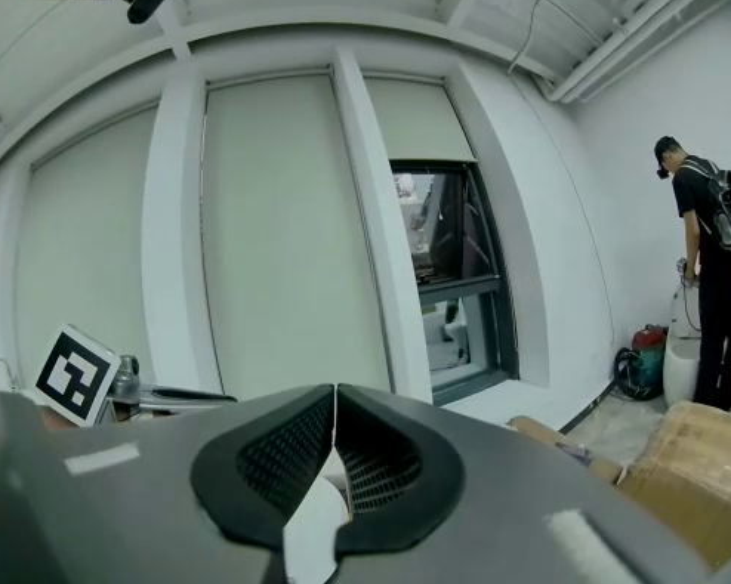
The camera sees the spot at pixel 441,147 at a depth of 122.1 cm.
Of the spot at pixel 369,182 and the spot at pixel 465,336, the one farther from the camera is the spot at pixel 465,336.
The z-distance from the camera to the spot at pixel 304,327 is 96.1 cm.
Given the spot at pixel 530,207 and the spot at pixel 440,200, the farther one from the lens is the spot at pixel 440,200.
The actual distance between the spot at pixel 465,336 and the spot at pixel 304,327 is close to 122.9 cm.
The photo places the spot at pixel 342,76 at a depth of 91.3 cm.
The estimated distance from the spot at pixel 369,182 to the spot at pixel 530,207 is 94.3 cm.
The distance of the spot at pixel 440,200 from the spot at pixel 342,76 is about 96.8 cm.
